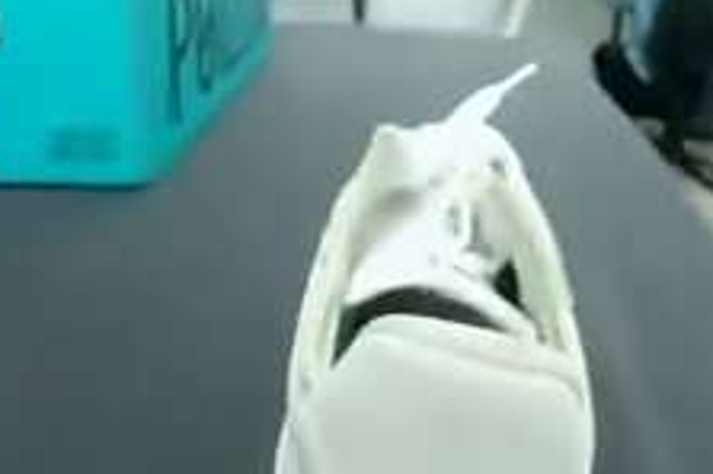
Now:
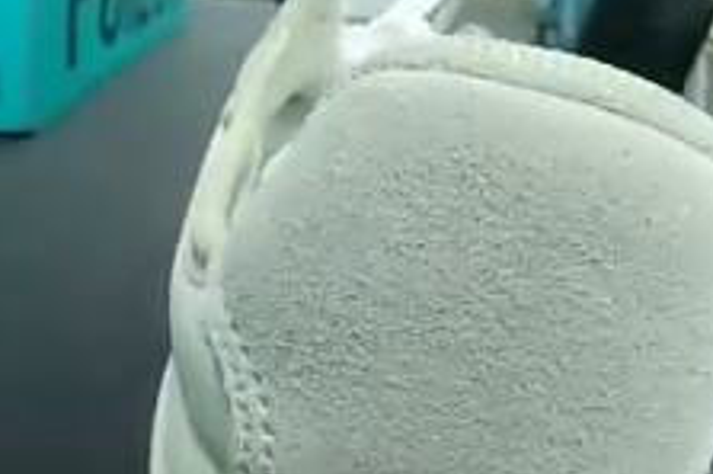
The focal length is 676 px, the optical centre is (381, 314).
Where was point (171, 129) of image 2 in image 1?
[269, 174]
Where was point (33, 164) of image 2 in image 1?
[151, 214]
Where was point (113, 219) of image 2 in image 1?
[229, 268]
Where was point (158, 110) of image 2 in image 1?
[255, 154]
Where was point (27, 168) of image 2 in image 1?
[148, 219]
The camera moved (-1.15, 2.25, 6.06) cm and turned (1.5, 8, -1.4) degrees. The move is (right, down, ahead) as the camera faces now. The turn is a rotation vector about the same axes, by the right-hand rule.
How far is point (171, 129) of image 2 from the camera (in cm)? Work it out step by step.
In image 1: (269, 174)
Lens distortion: too large to triangulate
Depth by eye ≈ 37.0 cm
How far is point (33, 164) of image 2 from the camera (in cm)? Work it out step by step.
In image 1: (151, 214)
Lens distortion: too large to triangulate
Depth by eye ≈ 30.3 cm
